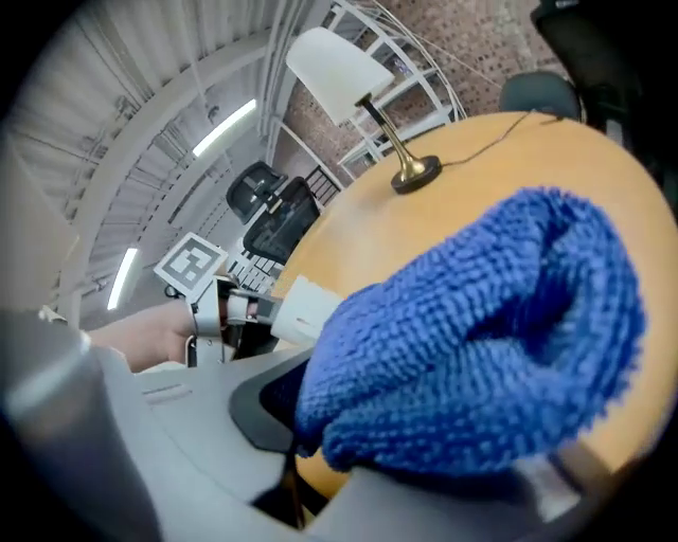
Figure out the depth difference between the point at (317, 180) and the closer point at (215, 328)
336.3 centimeters.

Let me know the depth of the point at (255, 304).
16.9 centimeters.

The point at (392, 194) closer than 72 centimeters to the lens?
Yes.

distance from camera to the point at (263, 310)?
16.6 centimeters.

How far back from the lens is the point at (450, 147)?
31.0 centimeters.

